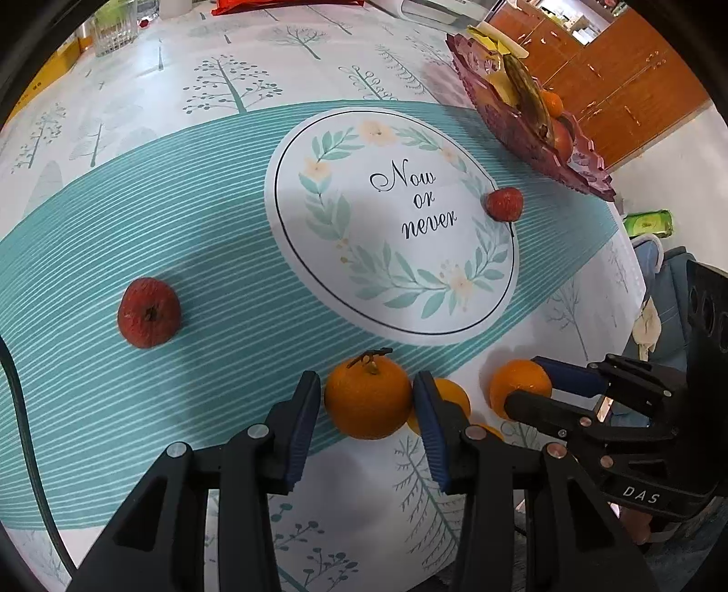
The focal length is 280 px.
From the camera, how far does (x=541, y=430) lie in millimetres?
112

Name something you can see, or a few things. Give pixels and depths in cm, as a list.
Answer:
- tablecloth [183, 218]: 13.0 cm
- stemmed orange [366, 394]: 10.6 cm

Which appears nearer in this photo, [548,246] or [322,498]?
[322,498]

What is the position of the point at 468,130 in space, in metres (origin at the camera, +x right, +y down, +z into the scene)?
(0.112, -0.188, 0.237)

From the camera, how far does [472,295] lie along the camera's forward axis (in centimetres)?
17.8

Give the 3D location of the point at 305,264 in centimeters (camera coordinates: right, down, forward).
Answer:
(-3.1, -2.4, 14.7)

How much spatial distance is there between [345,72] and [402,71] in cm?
8.4

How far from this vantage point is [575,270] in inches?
9.48

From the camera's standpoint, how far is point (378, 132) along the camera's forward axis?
0.627ft

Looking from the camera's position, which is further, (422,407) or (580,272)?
(580,272)

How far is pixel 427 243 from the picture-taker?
0.18 metres

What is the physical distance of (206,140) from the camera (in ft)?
0.47

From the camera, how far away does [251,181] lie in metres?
0.15

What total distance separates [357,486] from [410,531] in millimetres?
51

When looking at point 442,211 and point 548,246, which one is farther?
point 548,246

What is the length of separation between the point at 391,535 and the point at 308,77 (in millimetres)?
358

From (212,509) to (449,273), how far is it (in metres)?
0.20

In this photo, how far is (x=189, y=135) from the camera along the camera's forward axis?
0.462 feet
